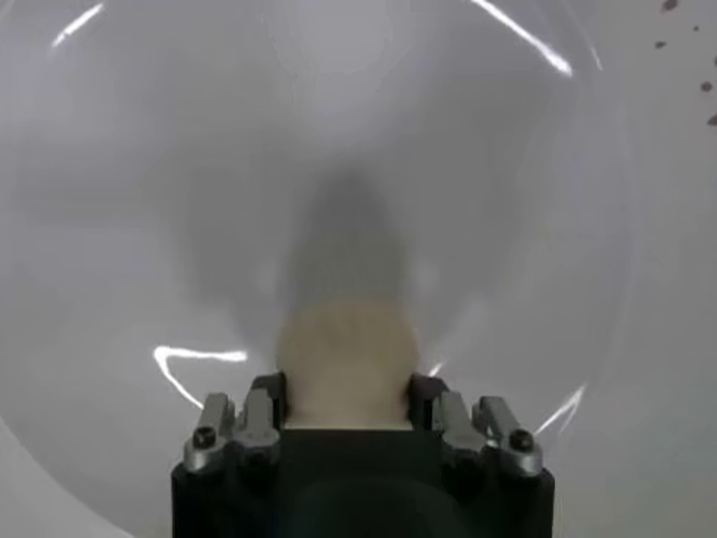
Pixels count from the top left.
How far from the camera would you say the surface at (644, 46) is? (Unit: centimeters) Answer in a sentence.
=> That's 25.6 centimetres.
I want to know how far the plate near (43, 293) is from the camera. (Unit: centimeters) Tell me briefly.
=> 21.8 centimetres or so.
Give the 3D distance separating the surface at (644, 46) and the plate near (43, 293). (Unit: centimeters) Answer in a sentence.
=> It's about 32.6 centimetres.
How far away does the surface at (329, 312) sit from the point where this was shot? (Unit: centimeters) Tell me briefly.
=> Roughly 23.0 centimetres from the viewpoint.
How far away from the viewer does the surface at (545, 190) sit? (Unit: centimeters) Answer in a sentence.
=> The camera is 24.9 centimetres from the surface at (545, 190).
